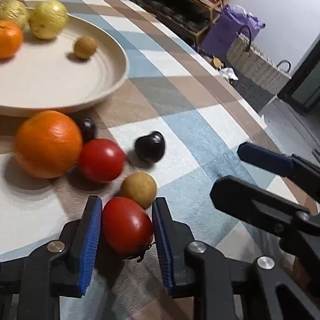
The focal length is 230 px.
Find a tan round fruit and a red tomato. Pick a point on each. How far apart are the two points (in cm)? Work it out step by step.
Tan round fruit: at (138, 190), depth: about 14.1 cm
Red tomato: at (102, 160), depth: about 14.0 cm
Offset across the image: about 2.9 cm
Depth offset = 14.1 - 14.0 = 0.1 cm
Total distance = sqrt(offset across the image^2 + depth offset^2) = sqrt(2.9^2 + 0.1^2) = 2.9 cm
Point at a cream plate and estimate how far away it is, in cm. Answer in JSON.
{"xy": [44, 82], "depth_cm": 19.8}
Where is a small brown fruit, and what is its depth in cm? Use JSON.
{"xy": [85, 48], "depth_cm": 22.9}
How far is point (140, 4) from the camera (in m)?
1.581
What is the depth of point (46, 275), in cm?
6.4
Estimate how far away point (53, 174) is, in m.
0.129
